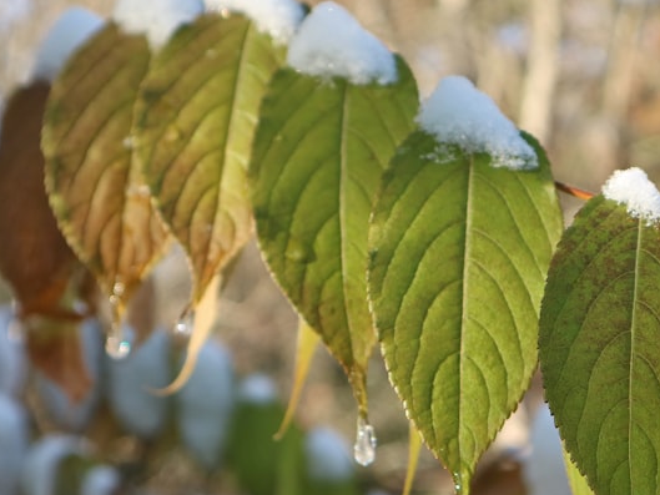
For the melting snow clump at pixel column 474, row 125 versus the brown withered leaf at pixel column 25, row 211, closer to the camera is the melting snow clump.
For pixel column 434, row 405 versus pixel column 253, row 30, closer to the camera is pixel column 434, row 405.
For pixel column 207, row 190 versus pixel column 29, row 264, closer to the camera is pixel column 207, row 190.
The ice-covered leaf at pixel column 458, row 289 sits 355mm from the camera.
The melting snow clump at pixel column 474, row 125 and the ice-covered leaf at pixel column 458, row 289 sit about 38mm from each other.
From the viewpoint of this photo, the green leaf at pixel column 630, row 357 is 345mm away.
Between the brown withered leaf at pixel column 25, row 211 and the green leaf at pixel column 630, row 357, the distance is 186mm.
